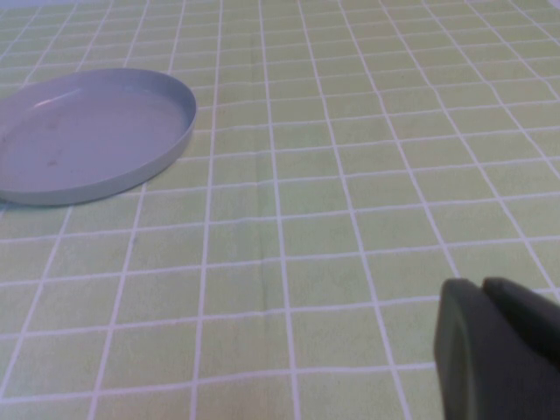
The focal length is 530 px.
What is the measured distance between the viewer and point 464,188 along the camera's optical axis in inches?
14.78

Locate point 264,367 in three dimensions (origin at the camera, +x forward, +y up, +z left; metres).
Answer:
(0.274, -0.075, 0.007)

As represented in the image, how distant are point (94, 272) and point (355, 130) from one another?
236mm

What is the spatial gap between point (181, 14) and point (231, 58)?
15.8 cm

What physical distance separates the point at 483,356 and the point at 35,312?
0.952 feet

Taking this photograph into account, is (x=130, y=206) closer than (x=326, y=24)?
Yes

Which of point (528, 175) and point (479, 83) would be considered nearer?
point (528, 175)

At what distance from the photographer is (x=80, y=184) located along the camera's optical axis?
16.02 inches

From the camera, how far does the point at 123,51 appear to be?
0.600 m

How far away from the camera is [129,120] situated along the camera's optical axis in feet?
1.568

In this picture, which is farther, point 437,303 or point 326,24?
point 326,24

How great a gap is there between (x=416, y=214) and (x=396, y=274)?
58 millimetres

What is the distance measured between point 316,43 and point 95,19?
299mm

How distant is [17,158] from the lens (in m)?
0.439

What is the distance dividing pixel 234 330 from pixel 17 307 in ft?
0.435

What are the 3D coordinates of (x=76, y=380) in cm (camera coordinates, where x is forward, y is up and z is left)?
(27.6, -8.2, 10.4)

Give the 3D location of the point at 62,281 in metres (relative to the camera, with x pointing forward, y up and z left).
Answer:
(0.332, -0.037, 0.134)

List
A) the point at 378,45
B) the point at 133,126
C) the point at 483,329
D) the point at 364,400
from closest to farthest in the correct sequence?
1. the point at 483,329
2. the point at 364,400
3. the point at 133,126
4. the point at 378,45

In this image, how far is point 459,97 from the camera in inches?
18.61

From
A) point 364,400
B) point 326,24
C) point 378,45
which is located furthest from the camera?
point 326,24

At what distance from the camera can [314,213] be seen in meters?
0.366

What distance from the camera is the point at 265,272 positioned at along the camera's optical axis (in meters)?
0.326

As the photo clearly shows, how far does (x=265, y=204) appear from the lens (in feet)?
1.237
